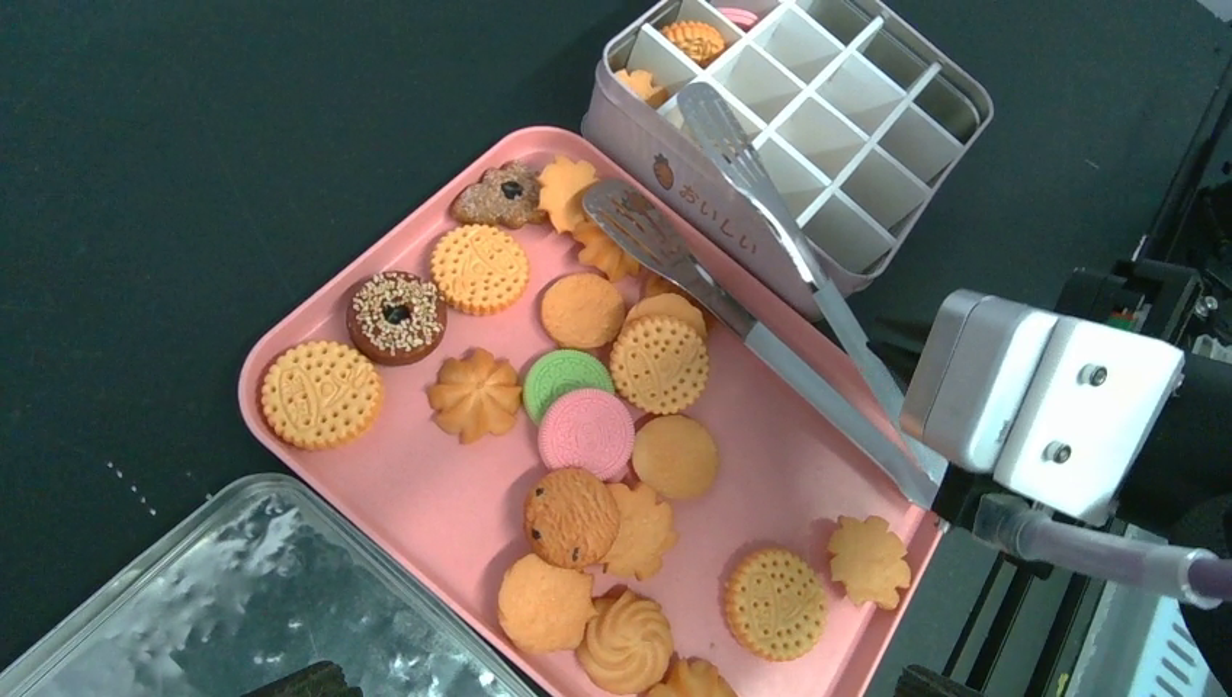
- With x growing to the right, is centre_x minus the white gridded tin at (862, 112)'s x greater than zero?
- No.
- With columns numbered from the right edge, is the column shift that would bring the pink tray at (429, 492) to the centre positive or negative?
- Negative.
